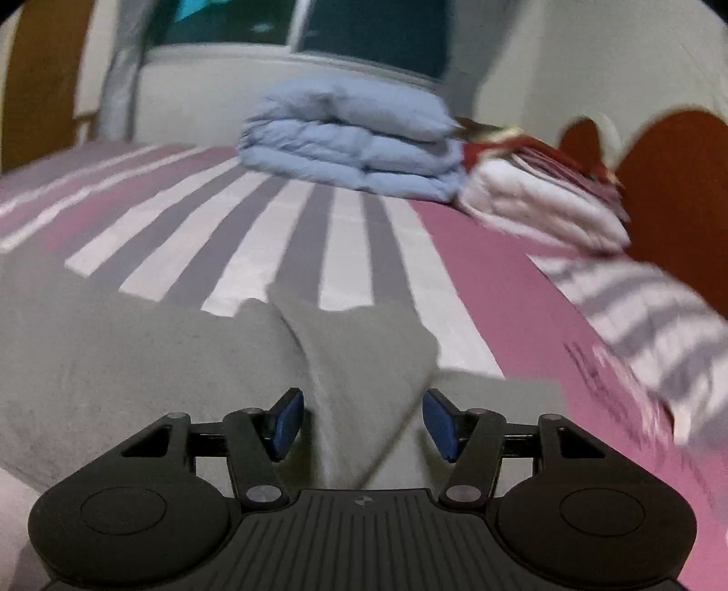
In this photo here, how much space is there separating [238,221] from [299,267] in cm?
14.6

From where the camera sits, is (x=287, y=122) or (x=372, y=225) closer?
(x=372, y=225)

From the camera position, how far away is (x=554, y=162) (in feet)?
2.141

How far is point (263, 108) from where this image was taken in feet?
2.068

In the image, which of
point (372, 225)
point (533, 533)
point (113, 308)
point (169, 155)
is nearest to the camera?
point (533, 533)

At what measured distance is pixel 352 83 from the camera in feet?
2.015

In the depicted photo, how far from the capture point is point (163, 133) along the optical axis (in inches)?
50.49

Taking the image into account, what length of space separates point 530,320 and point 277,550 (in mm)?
402

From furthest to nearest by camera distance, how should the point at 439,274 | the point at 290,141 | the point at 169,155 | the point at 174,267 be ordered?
the point at 169,155
the point at 290,141
the point at 439,274
the point at 174,267

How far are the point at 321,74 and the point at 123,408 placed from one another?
162.1 cm

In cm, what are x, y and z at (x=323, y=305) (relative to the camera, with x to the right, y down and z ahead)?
(-3.6, -0.9, 29.9)

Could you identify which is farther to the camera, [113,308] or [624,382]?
[624,382]

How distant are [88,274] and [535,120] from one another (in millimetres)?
1757

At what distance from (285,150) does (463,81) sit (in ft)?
3.641

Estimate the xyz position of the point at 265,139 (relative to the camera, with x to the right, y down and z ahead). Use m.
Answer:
(-0.221, -0.392, 0.661)

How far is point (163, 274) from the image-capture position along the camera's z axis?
11.07 inches

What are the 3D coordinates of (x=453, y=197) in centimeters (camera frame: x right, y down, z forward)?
(21.1, -27.8, 75.2)

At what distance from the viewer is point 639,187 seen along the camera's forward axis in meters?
0.677

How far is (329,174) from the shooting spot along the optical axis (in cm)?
68.9

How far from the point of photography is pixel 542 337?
13.79 inches

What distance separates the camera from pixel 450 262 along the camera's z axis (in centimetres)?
46.2

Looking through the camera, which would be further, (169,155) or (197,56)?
(197,56)

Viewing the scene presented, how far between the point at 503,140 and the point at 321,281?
611 millimetres
